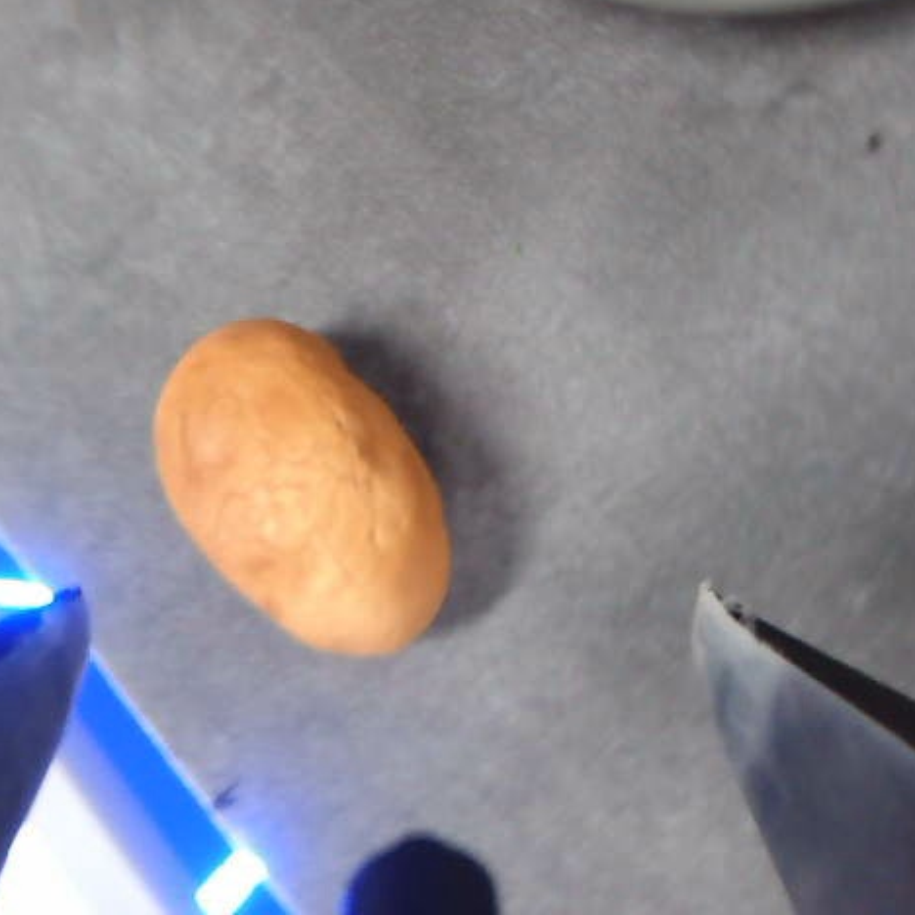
Rotating the picture 90 degrees counterclockwise, which would sit farther left, the blue strip or the potato?
the potato
To make 'the blue strip is ___ the camera than the potato' true, which would you put in the blank, closer to or farther from?
closer to
Assuming the potato and the blue strip were identical in real size, which would cover fewer pixels, the blue strip or the potato?
the potato
Suppose the photo is turned upside down. Does the potato end up nearer the bottom than the blue strip?
yes
